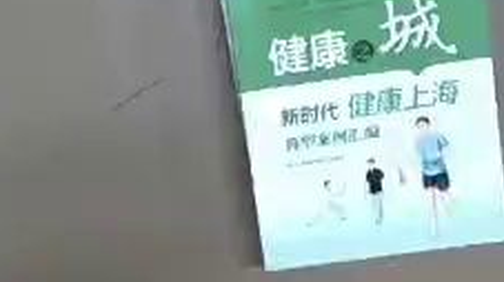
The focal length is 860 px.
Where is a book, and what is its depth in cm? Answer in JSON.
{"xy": [354, 3], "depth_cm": 57.4}
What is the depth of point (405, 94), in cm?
58.5
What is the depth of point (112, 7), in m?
0.614
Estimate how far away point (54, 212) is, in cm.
63.6
